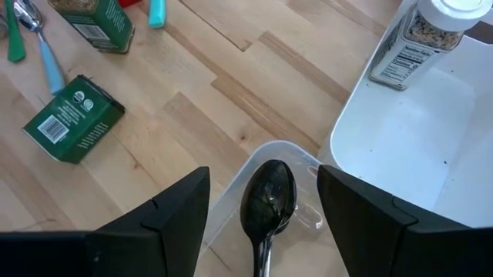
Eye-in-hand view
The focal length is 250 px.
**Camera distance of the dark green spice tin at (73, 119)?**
257 mm

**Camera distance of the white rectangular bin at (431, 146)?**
262 mm

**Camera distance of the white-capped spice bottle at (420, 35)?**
202 mm

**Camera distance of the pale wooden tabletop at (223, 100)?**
289 mm

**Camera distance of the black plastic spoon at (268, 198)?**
195 mm

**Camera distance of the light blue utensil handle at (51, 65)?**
301 mm

